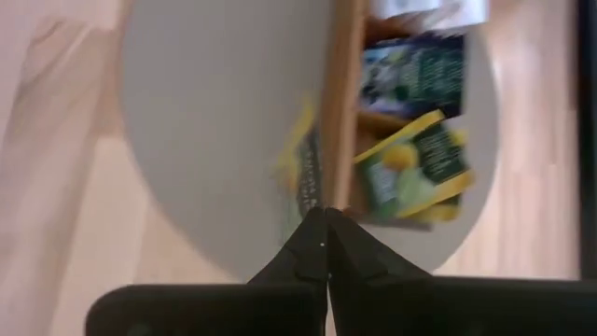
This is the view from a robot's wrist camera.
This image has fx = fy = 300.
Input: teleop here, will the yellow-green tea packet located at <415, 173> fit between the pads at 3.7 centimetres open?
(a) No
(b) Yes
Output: (a) No
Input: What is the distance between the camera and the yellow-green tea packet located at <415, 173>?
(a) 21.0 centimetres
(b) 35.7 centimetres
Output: (a) 21.0 centimetres
